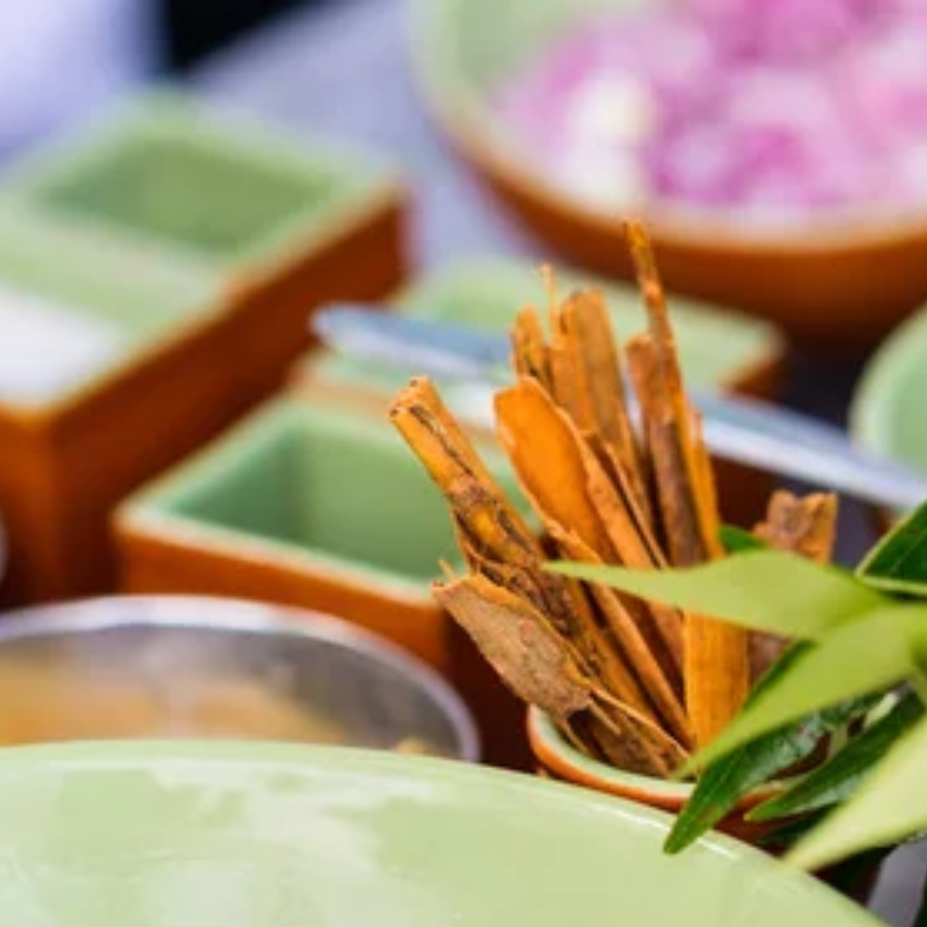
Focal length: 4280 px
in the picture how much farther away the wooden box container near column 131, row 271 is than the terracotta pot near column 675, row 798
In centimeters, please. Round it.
Approximately 27 centimetres
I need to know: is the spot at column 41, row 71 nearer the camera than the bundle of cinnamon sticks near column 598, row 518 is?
Nope
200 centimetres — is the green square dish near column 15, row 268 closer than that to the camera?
Yep
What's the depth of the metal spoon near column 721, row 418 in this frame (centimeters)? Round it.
Approximately 70 centimetres
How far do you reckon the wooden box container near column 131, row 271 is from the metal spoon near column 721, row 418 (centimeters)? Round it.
Approximately 21 centimetres
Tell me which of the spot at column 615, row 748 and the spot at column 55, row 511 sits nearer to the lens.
The spot at column 615, row 748
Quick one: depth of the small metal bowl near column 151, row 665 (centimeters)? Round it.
Approximately 76 centimetres
